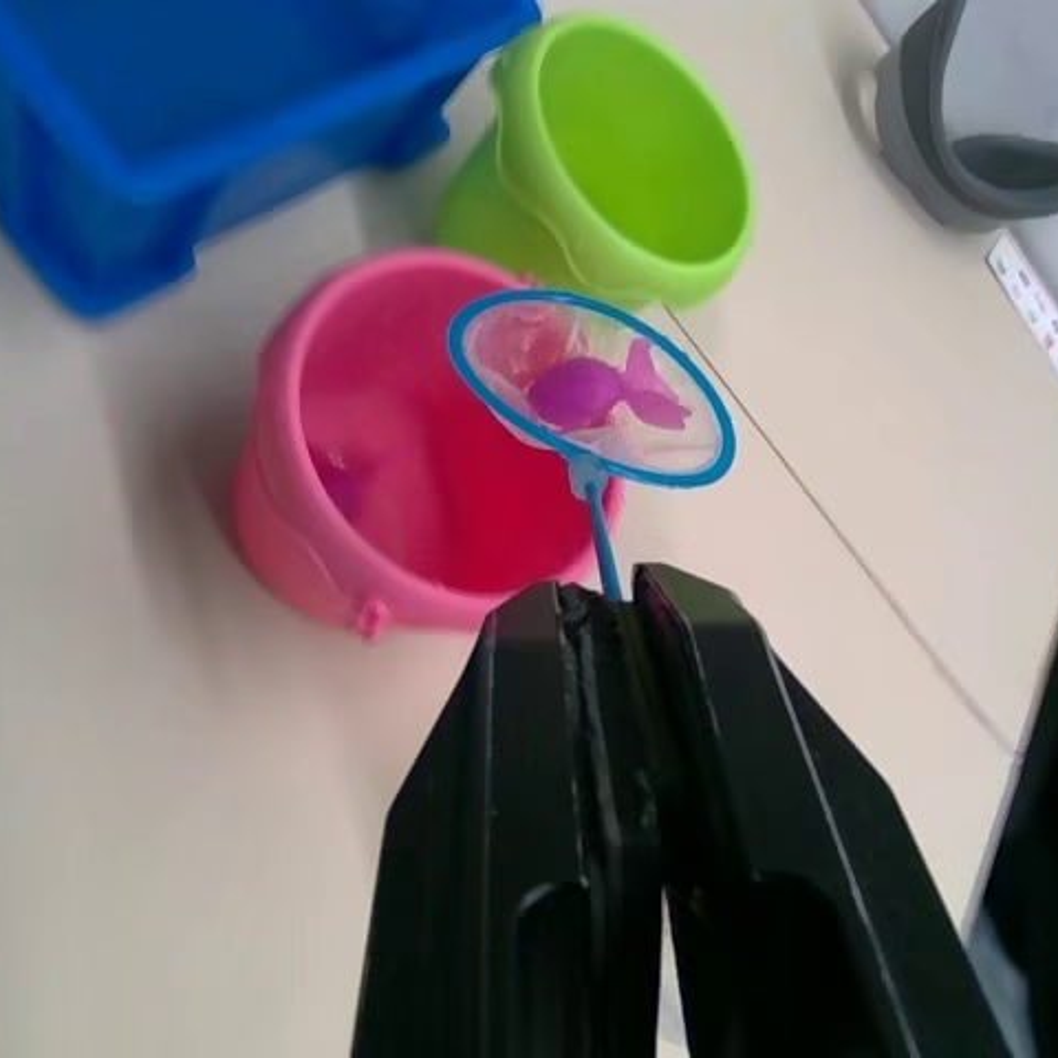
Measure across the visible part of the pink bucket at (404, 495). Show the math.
True span ≈ 10.1 cm
Opposite edges: (339, 272), (442, 625)
Apparent span = √((442 − 339)² + (625 − 272)²) = 368 px
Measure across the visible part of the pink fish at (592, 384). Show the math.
True span ≈ 3.5 cm
Opposite edges: (529, 386), (664, 383)
Apparent span = √((664 − 529)² + (386 − 383)²) = 135 px
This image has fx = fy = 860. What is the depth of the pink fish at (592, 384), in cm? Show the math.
Depth = focal length × true span ÷ apparent span = 860 × 3.5 ÷ 135 = 22.3 cm
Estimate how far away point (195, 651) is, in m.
0.262
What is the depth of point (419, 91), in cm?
28.8
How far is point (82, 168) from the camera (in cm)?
21.1
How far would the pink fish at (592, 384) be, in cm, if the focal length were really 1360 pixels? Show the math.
Depth = focal length × true span ÷ apparent span = 1360 × 3.5 ÷ 135 = 35.3 cm
